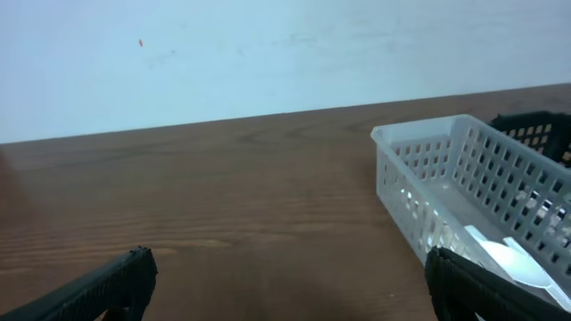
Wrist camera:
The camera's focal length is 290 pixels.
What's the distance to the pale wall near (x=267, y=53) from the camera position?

The depth is 21.6 inches.

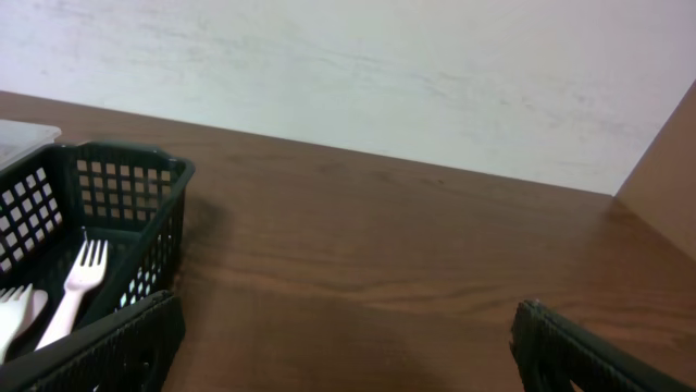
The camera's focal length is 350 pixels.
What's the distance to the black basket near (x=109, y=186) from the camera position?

The depth is 12.9 inches.

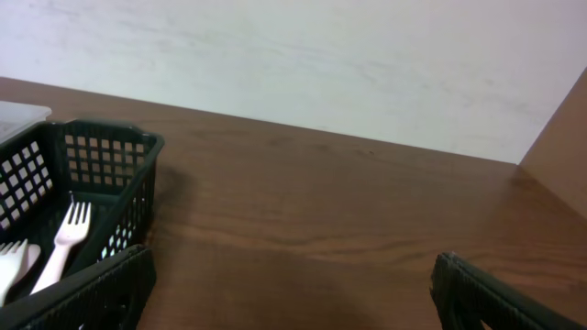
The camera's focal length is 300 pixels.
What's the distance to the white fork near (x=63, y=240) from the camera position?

The depth is 10.7 inches.

